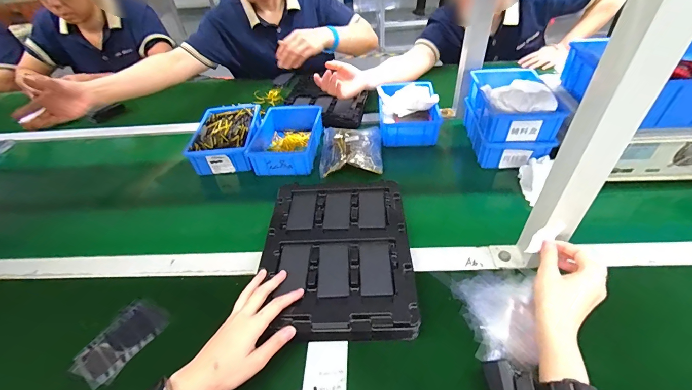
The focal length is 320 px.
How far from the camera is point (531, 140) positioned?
61.2 centimetres

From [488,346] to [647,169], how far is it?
478 millimetres

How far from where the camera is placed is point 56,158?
953mm

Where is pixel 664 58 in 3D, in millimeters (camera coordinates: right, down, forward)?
(273, -117, 274)

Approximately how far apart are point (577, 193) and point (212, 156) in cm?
63.7

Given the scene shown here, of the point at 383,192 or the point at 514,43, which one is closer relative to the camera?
the point at 383,192

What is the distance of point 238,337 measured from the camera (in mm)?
375

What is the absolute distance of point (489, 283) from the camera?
46.3cm

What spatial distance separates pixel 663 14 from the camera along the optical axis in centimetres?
25.4

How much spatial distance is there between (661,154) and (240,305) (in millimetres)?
739

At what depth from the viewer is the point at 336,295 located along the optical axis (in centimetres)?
43.3

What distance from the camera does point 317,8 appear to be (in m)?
1.017

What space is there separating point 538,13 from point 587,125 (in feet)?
2.842

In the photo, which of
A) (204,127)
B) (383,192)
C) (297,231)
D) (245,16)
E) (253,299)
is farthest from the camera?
(245,16)

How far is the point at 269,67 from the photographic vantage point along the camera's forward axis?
1.121m

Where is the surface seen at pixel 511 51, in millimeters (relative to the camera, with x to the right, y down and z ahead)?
(542, -469, 1050)

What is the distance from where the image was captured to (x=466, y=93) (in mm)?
752

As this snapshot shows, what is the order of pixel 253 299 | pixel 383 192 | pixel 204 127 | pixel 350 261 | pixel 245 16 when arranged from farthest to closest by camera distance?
pixel 245 16 > pixel 204 127 > pixel 383 192 > pixel 350 261 > pixel 253 299

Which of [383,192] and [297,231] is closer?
[297,231]

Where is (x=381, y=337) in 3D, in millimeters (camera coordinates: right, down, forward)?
(47, 188, 421)

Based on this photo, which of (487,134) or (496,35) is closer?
(487,134)

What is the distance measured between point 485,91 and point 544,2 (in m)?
0.569

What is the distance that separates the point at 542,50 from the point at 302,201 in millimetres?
975
